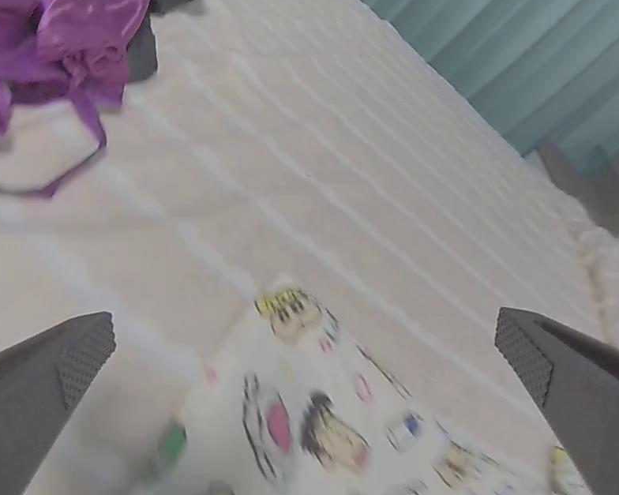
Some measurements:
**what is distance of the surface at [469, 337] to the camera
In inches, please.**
17.7 in

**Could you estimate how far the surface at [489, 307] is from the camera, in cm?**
50.8 cm

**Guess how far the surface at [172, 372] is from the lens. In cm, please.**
23.8 cm

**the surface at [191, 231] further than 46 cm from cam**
no

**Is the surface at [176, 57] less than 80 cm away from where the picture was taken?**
yes

